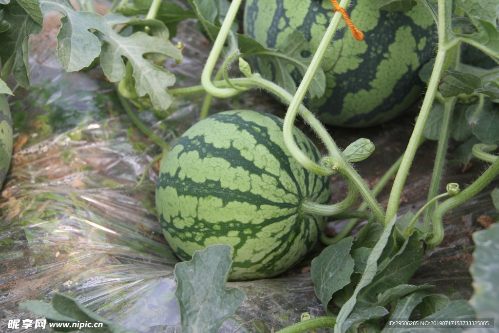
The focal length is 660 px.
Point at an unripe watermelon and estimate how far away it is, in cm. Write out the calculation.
Position in the image: (240, 194)
Opposite edges: (172, 147), (313, 244)
Apparent size = sqrt((313 - 172)^2 + (244 - 147)^2) = 171 px
True size: about 15.3 cm
Distance = focal length * true size / apparent size = 660 * 15.3 / 171 = 59.1 cm
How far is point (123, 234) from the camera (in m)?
0.668
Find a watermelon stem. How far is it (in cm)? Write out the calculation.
Position in the image: (438, 161)
Opposite edges: (425, 231), (451, 97)
Apparent size = sqrt((451 - 425)^2 + (231 - 97)^2) = 136 px
True size: about 12.9 cm
Distance = focal length * true size / apparent size = 660 * 12.9 / 136 = 62.6 cm
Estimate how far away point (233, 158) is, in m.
0.590
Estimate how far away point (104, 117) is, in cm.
75.5
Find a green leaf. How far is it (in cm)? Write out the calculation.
Position in the image: (140, 65)
Opposite edges: (96, 32), (172, 96)
Apparent size = sqrt((172 - 96)^2 + (96 - 32)^2) = 99 px
True size: about 9.8 cm
Distance = focal length * true size / apparent size = 660 * 9.8 / 99 = 65.3 cm
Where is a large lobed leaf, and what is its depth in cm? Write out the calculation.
Position in the image: (332, 270)
Opposite edges: (319, 299), (347, 237)
Apparent size = sqrt((347 - 319)^2 + (299 - 237)^2) = 68 px
True size: about 5.9 cm
Distance = focal length * true size / apparent size = 660 * 5.9 / 68 = 57.3 cm
